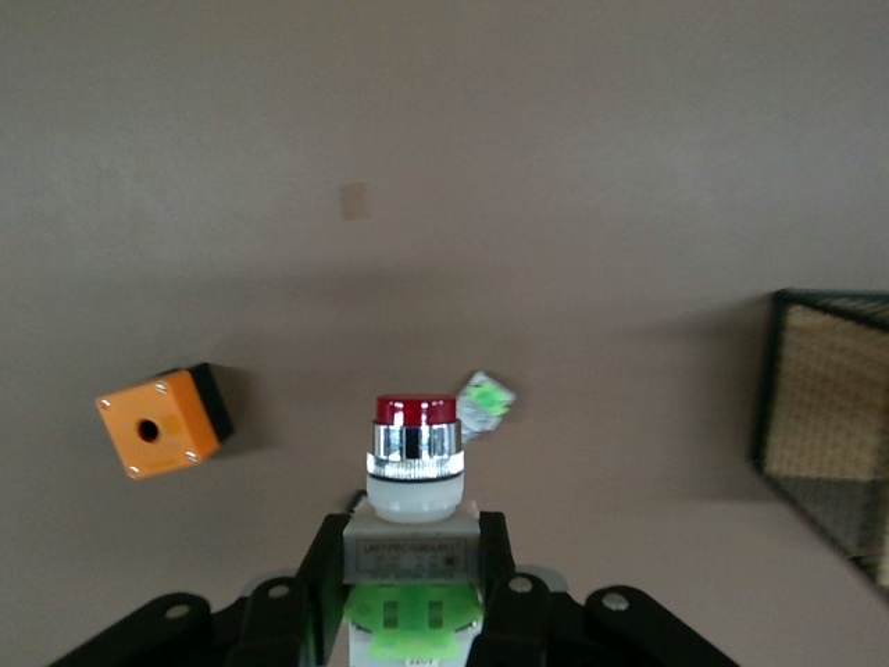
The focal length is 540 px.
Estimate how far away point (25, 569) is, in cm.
58.6
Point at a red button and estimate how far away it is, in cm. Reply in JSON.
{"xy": [396, 409], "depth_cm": 15.9}
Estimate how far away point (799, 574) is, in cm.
49.3
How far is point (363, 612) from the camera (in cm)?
14.8
